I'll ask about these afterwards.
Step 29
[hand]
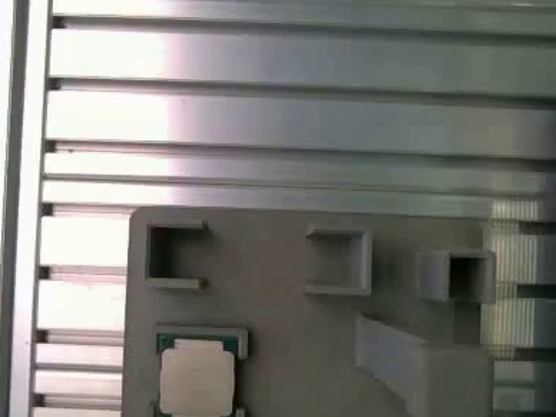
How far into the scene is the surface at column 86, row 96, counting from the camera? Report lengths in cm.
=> Somewhere near 35.8 cm.
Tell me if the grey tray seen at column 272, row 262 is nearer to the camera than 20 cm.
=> no
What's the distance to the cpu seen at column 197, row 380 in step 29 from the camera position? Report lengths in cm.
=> It's roughly 32.5 cm from the lens.
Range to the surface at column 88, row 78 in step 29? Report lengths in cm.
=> Somewhere near 36.0 cm.
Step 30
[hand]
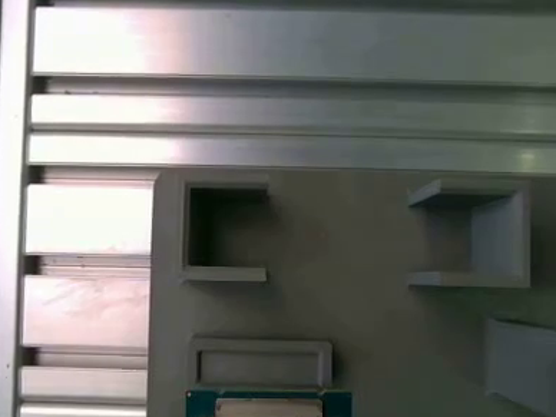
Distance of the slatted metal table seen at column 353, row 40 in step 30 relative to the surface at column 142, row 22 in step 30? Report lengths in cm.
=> It comes to 9.4 cm.
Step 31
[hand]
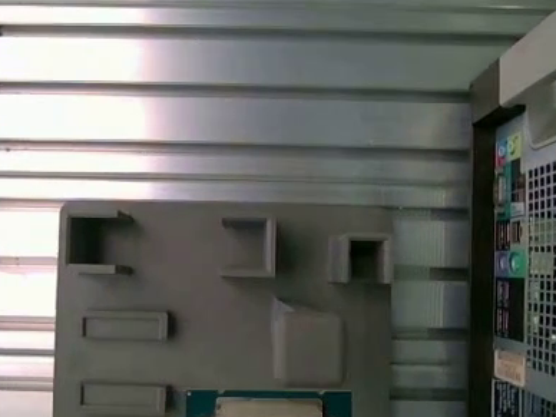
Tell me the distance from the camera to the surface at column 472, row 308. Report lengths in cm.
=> Looks like 36.7 cm.
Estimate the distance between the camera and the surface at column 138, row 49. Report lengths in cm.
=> That's 38.9 cm.
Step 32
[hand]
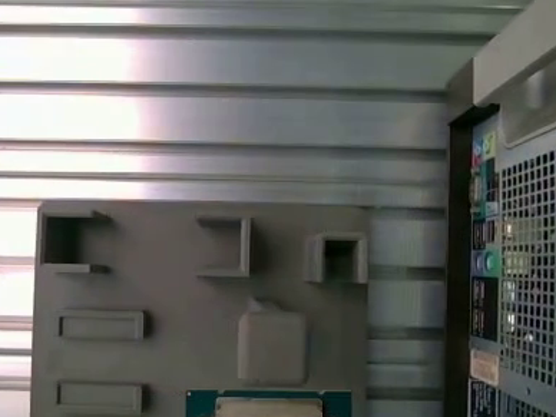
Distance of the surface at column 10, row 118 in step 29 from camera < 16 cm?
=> no
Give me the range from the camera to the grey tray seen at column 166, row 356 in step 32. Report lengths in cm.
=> The depth is 36.0 cm.
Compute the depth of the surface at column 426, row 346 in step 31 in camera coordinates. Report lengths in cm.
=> It's roughly 38.0 cm from the lens.
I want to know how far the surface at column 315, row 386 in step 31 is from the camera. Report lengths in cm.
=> Approximately 23.0 cm.
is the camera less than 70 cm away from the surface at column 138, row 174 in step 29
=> yes
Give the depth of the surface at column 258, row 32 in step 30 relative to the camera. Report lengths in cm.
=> 25.8 cm from the camera.
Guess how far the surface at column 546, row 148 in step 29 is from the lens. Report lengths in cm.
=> Roughly 37.6 cm from the viewpoint.
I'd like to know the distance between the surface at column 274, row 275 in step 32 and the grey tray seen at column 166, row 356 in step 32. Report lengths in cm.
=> Straight line: 8.7 cm.
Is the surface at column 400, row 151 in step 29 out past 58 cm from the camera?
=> no
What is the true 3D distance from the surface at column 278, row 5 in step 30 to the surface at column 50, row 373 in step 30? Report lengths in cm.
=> It's about 19.3 cm.
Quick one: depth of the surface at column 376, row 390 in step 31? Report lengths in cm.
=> Estimated at 36.8 cm.
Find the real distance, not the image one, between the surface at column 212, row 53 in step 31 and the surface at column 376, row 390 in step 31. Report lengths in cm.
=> I'd say 24.9 cm.
